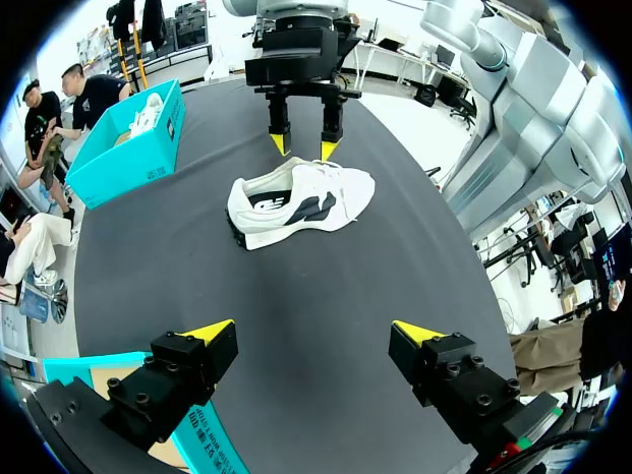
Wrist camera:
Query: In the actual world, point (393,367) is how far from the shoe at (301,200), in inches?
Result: I get 12.5 inches.
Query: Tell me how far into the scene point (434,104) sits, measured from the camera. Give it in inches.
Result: Approximately 119.6 inches.
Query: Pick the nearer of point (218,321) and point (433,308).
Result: The nearer one is point (218,321).
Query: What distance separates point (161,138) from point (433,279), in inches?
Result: Somewhere around 25.7 inches.
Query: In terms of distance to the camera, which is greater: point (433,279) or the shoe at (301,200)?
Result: Point (433,279).
